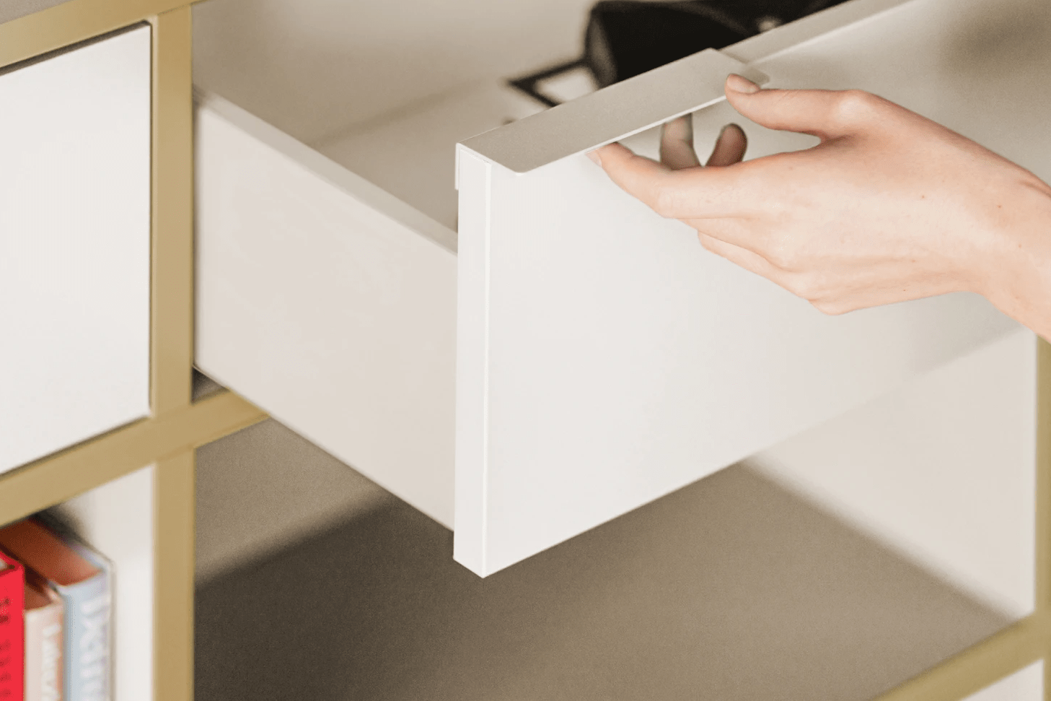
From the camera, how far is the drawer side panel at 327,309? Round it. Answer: Depth: 1.3 m.
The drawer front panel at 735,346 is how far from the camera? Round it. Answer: Estimated at 1.2 m.
